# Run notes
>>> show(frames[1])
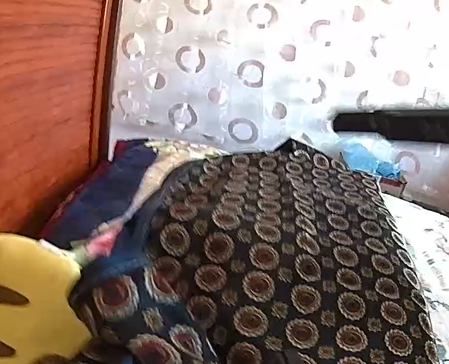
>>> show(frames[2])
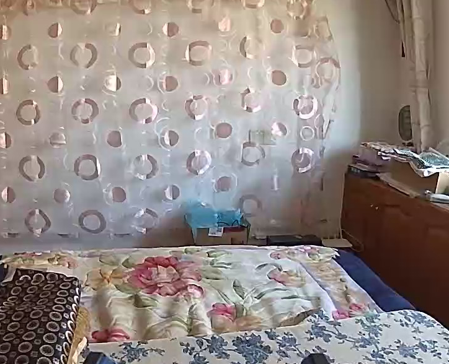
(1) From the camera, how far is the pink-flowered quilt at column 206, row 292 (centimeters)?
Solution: 114.9
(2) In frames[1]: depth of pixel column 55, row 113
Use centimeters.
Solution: 79.9
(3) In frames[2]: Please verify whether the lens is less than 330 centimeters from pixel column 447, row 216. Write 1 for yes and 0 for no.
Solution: 1
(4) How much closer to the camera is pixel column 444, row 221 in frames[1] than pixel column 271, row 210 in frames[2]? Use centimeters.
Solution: 97.0
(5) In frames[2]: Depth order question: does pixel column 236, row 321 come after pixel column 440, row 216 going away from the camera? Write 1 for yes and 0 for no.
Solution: 0
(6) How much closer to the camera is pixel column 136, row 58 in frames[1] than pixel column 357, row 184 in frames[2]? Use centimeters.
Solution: 33.6
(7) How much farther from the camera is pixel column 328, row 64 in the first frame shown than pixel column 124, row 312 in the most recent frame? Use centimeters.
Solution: 80.5
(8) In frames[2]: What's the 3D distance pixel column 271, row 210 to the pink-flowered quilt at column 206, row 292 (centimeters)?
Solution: 115.6
